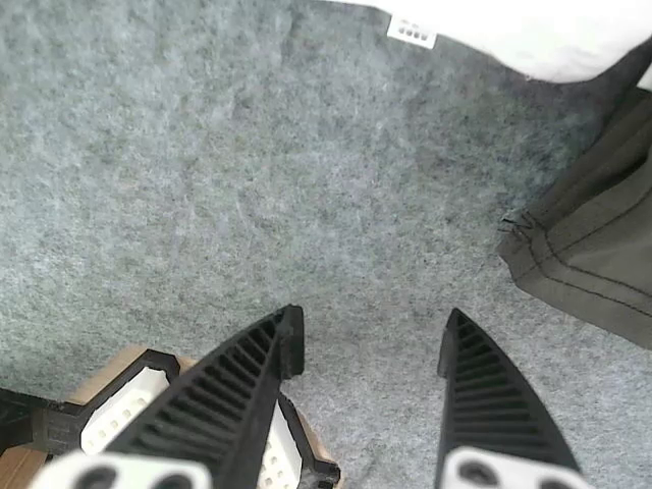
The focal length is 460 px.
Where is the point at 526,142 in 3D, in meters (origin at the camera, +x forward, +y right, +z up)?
(0.160, 0.066, 0.036)

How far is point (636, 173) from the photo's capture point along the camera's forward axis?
13.4 centimetres

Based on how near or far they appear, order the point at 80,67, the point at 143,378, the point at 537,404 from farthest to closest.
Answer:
the point at 143,378 > the point at 80,67 > the point at 537,404

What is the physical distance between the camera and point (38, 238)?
189mm

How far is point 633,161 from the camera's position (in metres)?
0.136

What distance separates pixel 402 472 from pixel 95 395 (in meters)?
0.166

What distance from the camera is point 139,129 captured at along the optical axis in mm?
165

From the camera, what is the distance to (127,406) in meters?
0.213

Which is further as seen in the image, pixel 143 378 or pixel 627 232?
pixel 143 378

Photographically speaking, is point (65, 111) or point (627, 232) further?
point (65, 111)

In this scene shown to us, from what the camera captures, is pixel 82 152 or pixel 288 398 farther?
pixel 288 398

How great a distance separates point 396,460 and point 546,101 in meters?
0.191

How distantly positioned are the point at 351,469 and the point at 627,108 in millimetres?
212

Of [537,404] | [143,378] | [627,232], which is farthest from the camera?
[143,378]

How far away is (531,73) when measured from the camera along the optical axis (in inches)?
5.82

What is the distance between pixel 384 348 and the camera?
0.683 ft

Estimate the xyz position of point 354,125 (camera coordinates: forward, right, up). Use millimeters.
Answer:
(160, 6, 42)

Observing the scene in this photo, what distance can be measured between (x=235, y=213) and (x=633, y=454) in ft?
0.764

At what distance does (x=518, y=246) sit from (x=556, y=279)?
0.016m

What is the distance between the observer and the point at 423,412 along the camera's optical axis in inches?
8.92

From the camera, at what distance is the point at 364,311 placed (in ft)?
0.652

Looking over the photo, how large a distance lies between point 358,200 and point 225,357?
0.289 feet

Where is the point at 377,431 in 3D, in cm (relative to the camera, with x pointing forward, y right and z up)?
(23.5, 2.1, -9.5)
